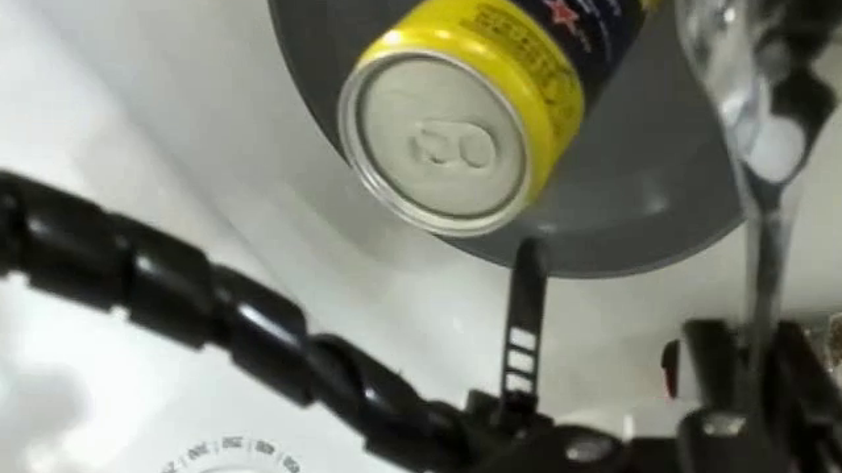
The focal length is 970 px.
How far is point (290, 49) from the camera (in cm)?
37.1
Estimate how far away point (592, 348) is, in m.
0.530
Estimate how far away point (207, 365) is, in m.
0.358
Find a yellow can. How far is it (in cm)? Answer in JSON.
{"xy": [519, 57], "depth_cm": 24.3}
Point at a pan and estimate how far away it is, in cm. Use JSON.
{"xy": [677, 156], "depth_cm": 37.8}
